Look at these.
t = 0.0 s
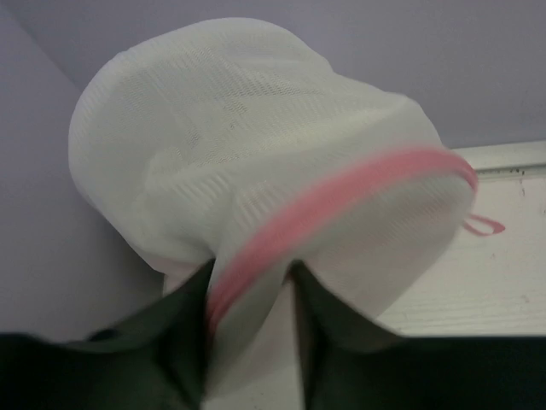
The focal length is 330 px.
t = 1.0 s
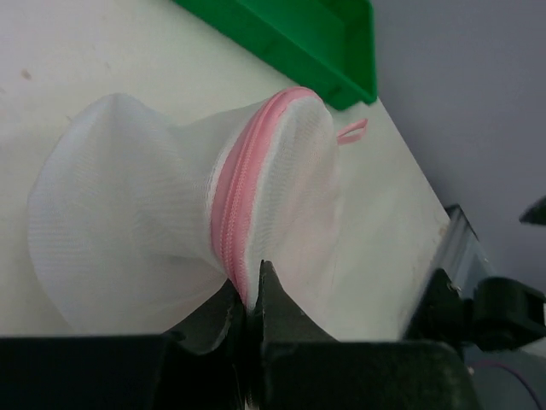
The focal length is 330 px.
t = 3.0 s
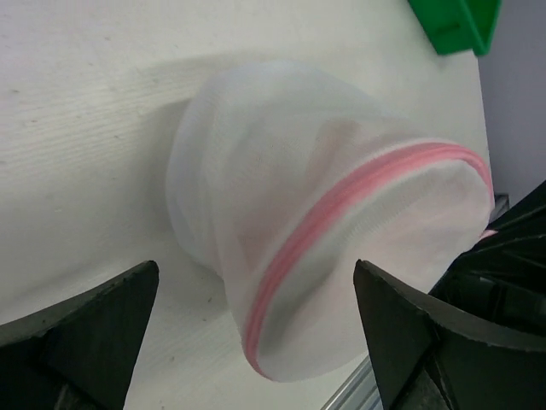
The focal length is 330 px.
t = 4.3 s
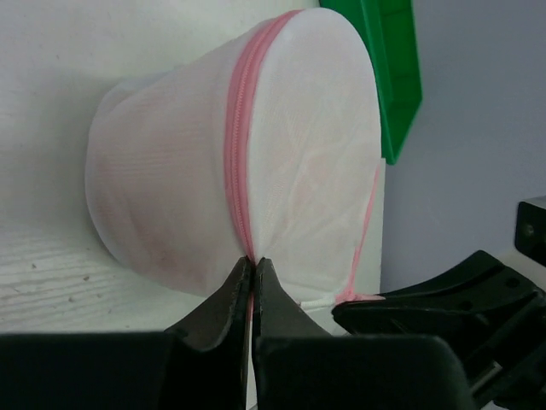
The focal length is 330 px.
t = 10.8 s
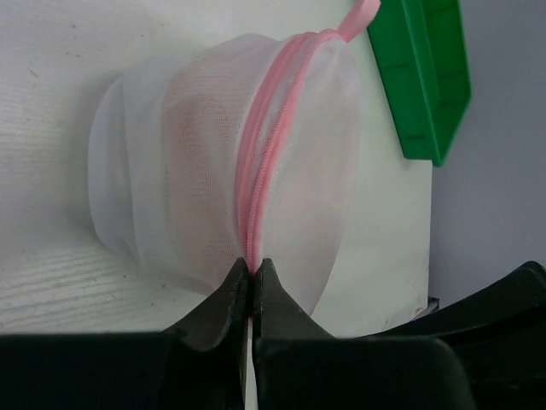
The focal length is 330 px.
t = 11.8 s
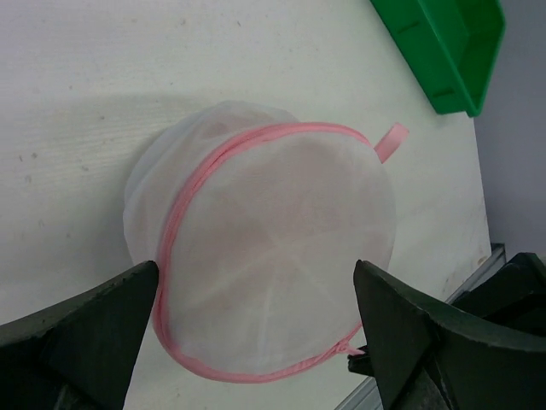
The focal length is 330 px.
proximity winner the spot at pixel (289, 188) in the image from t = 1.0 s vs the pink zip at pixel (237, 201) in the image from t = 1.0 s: pink zip at pixel (237, 201) in the image from t = 1.0 s
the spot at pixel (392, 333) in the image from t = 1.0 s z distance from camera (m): 0.476
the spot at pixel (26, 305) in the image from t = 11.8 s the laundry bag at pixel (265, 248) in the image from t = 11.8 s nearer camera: laundry bag at pixel (265, 248) in the image from t = 11.8 s
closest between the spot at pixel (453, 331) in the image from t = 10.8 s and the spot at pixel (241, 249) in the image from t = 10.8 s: spot at pixel (241, 249) in the image from t = 10.8 s
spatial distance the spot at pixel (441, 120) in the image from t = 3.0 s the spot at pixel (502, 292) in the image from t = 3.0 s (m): 0.261
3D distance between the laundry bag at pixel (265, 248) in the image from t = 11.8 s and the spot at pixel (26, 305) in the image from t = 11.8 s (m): 0.169
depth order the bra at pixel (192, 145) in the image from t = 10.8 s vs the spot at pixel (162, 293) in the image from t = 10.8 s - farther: spot at pixel (162, 293) in the image from t = 10.8 s
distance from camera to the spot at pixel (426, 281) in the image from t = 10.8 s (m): 0.709
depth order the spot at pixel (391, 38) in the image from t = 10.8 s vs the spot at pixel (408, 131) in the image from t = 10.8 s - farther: spot at pixel (408, 131) in the image from t = 10.8 s
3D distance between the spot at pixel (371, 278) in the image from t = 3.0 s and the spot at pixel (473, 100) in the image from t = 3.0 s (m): 0.590
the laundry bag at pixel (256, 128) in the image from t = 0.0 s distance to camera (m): 0.139
